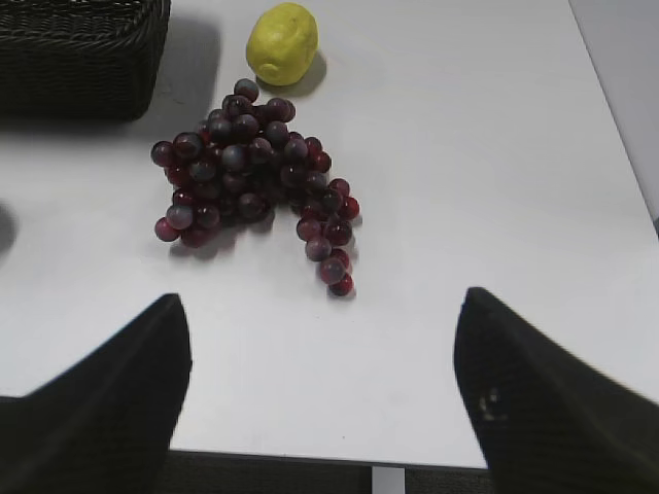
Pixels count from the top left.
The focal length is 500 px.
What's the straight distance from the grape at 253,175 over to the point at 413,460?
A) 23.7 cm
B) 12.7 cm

A) 23.7 cm

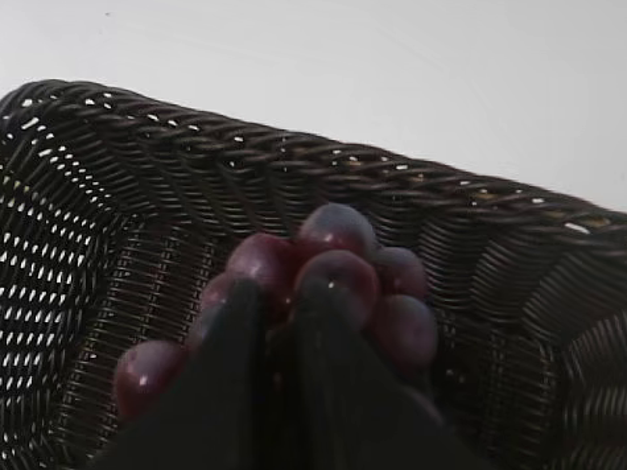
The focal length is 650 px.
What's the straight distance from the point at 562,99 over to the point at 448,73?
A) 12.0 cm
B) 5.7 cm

B) 5.7 cm

